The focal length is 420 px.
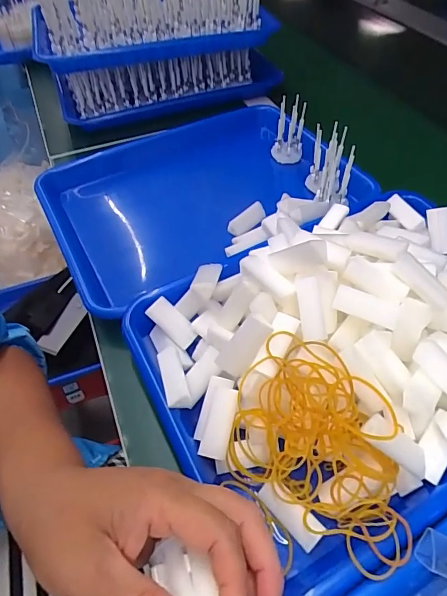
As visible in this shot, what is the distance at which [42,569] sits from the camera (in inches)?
7.89

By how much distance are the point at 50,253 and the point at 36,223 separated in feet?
0.290

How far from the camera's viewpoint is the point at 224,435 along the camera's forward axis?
29.7 cm

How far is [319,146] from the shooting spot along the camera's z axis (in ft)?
1.496

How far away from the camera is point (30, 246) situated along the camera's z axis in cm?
101.6

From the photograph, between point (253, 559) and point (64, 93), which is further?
point (64, 93)

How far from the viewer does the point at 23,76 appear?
3.245 ft

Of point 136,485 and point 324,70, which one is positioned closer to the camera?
point 136,485

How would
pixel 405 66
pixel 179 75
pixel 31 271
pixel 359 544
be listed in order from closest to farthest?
pixel 359 544 → pixel 179 75 → pixel 405 66 → pixel 31 271

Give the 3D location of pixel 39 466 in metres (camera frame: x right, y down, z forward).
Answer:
(-0.103, 0.094, 0.249)

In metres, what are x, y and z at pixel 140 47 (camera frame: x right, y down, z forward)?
(-0.103, -0.312, 0.511)

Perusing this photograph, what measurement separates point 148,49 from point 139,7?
11.0 cm

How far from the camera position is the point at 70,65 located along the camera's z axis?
1.718 ft

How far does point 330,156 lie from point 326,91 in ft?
1.235

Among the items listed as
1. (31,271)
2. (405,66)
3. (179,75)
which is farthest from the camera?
(31,271)

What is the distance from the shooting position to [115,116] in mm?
575

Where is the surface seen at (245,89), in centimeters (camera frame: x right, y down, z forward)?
(3.3, -31.3, 61.3)

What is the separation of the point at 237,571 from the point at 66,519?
8.2 cm

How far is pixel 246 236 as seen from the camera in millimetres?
424

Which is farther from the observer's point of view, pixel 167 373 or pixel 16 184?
pixel 16 184

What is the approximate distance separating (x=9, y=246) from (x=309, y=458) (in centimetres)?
93.7

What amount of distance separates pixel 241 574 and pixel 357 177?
0.398 m

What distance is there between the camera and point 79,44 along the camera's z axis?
0.542 metres
